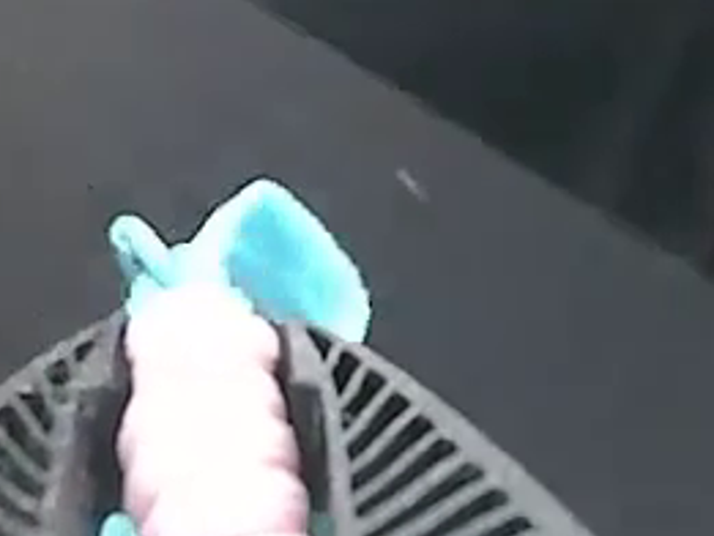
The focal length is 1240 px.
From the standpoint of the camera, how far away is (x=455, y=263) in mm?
475

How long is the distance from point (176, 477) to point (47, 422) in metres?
0.013

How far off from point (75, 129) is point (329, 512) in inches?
15.70

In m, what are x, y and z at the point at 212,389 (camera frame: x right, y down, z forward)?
(-0.015, 0.012, 0.126)

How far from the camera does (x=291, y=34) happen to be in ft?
1.841

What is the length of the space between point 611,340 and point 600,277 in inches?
1.27

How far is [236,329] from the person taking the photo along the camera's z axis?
133 mm

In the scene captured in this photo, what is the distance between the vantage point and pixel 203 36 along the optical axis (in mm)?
547

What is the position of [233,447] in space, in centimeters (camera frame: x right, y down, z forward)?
(-1.2, 1.7, 12.0)

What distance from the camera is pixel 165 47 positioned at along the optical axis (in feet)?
1.753

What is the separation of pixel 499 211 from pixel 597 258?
1.65 inches

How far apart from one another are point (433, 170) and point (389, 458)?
1.321 feet

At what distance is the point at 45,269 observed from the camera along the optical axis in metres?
0.432

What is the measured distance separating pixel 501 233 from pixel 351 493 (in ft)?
1.279

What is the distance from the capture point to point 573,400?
0.439 meters

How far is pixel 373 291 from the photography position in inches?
17.95

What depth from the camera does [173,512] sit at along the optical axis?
0.114 m

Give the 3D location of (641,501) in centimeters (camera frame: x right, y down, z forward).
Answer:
(9.0, 7.4, 41.4)
